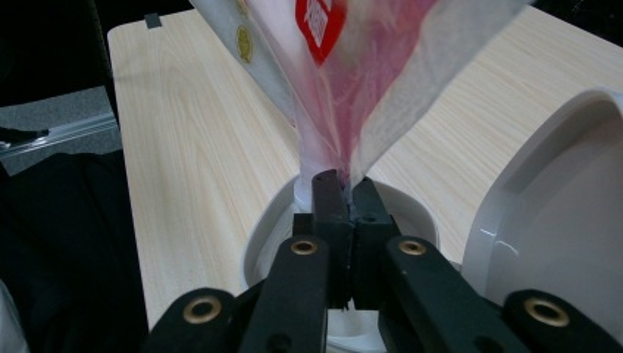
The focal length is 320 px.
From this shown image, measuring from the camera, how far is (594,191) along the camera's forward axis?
92mm

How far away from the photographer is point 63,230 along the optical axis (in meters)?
0.33

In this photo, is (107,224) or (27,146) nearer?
(107,224)

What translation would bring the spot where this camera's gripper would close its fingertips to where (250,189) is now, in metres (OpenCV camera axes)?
(-0.061, 0.005, 0.165)

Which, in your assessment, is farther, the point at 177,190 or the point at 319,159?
the point at 177,190

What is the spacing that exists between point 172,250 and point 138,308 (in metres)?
0.12

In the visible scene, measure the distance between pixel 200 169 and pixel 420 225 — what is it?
0.735ft

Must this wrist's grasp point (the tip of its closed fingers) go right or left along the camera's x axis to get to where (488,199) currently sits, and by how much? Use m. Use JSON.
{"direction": "right", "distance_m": 0.058}

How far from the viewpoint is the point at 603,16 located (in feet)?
4.97

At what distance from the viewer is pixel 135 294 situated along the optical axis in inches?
12.63

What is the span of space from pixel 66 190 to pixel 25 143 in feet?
3.72

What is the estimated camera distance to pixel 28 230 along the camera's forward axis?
31.4 centimetres

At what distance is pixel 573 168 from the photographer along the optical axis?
9.6cm

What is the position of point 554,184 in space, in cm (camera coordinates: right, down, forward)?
(7.9, 0.3, 10.2)

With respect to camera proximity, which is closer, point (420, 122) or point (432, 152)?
point (432, 152)

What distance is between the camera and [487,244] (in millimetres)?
120

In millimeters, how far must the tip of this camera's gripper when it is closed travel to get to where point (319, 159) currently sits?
20

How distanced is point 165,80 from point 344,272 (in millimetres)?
380

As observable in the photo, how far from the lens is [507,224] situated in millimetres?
117

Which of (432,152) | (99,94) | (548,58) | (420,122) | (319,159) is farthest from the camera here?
(99,94)

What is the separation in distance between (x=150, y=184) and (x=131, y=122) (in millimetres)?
95

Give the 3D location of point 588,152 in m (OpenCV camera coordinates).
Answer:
(0.079, -0.007, 0.090)

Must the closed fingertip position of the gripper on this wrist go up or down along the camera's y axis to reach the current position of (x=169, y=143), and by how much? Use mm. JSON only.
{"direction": "up", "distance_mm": 39}

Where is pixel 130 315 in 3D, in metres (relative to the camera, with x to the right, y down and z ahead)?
(-0.173, 0.133, 0.303)

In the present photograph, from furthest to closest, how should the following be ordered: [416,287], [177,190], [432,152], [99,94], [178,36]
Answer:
[99,94]
[178,36]
[432,152]
[177,190]
[416,287]

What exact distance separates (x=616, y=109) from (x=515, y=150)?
0.25 metres

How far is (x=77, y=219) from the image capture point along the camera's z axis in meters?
0.34
